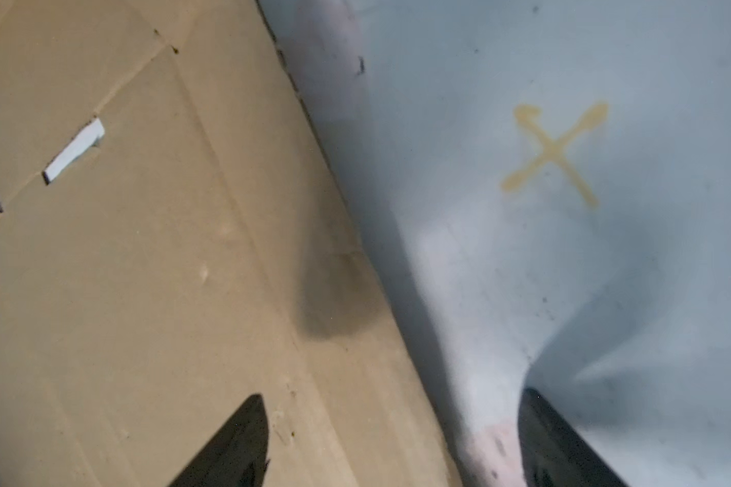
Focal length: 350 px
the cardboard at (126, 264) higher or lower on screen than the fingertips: higher
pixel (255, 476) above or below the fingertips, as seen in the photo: below
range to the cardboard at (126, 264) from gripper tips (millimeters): 127
